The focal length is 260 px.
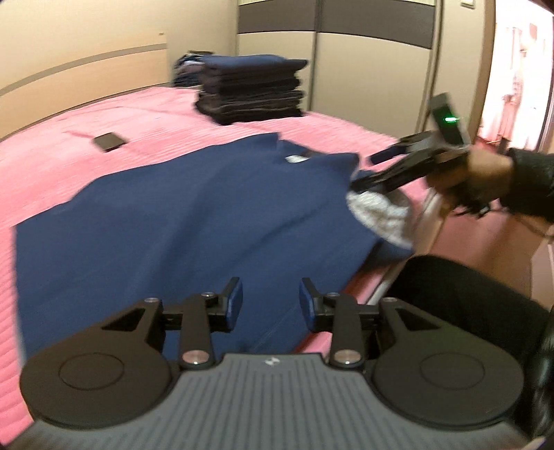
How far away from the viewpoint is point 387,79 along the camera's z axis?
1.274 metres

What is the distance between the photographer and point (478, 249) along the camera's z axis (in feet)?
4.132

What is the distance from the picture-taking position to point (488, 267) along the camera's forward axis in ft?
3.757

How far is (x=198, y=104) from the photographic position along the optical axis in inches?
33.61

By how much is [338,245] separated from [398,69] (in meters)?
1.450

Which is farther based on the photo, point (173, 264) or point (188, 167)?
point (188, 167)

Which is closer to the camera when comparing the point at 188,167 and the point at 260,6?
the point at 188,167

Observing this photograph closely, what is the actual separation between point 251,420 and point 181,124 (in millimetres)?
813

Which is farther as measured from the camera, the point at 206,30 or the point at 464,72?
the point at 206,30

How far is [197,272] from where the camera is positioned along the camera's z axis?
249mm

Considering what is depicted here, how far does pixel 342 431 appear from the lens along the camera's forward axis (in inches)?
1.42

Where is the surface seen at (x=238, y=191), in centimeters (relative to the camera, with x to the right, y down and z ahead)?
(-5.1, -3.9, 38.0)

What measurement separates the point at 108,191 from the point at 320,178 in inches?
14.21

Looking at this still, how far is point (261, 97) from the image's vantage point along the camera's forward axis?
30.38 inches

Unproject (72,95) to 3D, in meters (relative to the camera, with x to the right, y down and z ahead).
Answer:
(-1.353, -0.825, 1.180)

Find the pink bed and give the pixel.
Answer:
(52, 166)

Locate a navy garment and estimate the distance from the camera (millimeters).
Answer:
(166, 222), 312 millimeters

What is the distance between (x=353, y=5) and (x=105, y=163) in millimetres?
1672

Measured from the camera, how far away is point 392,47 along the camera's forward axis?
45.49 inches
